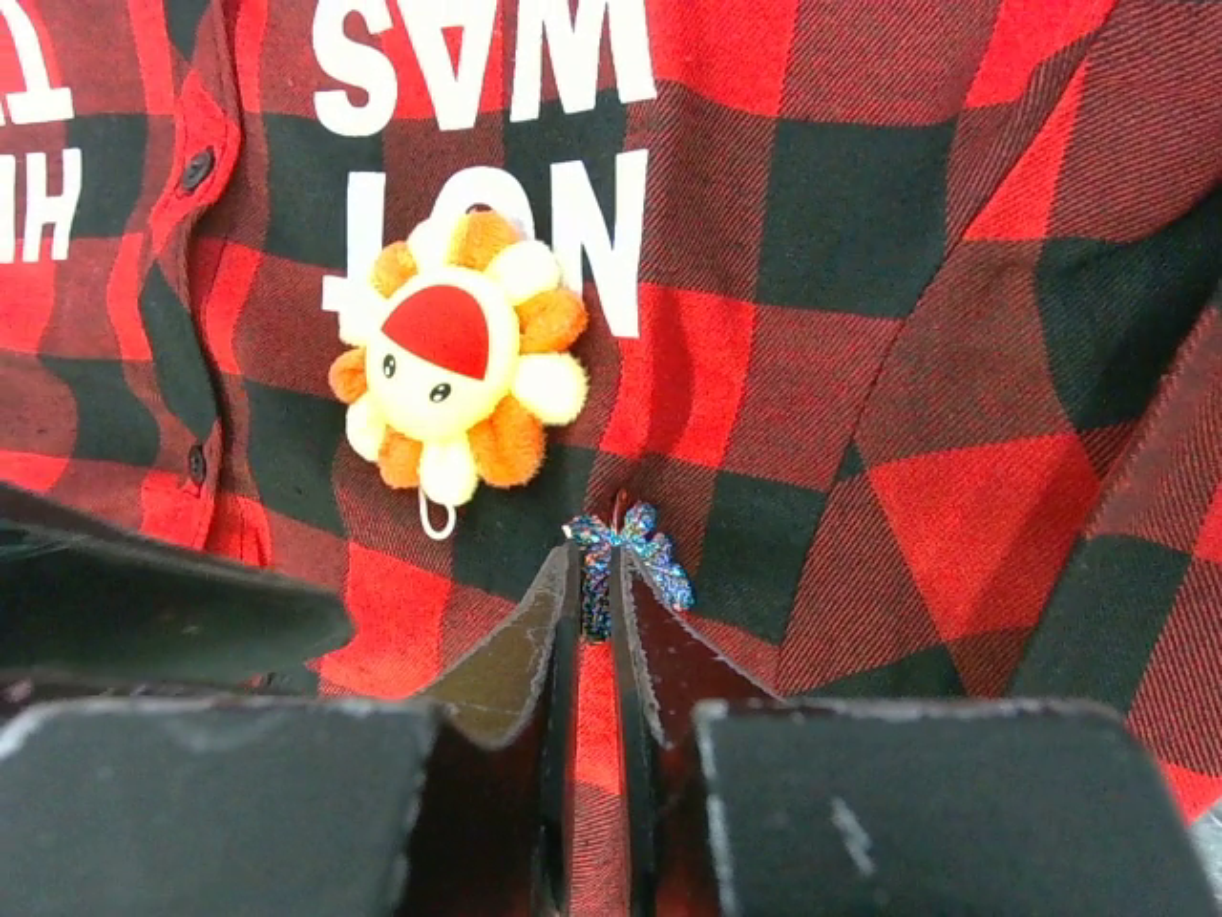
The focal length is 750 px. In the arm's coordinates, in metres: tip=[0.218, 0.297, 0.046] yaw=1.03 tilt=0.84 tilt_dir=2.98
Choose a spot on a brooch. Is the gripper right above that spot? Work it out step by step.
Brooch: pixel (596, 572)
Where the gripper would land: (597, 564)
Offset right in the picture: about 0.002 m
Offset up in the picture: about 0.000 m
Picture right, in the arm's axes = (cos(yaw), sin(yaw)) = (cos(1.03), sin(1.03)) = (0.515, 0.857)
Picture up, in the arm's axes = (-sin(yaw), cos(yaw)) = (-0.857, 0.515)
Move = offset right * picture right + offset up * picture up = 0.002 * (0.515, 0.857) + 0.000 * (-0.857, 0.515) = (0.001, 0.002) m
Goal = tip + move = (0.218, 0.297) + (0.001, 0.002) = (0.219, 0.299) m
Distance to move = sqrt(0.001^2 + 0.002^2) = 0.002 m
Lined up (within 0.02 m)? 0.002 < 0.02, so yes
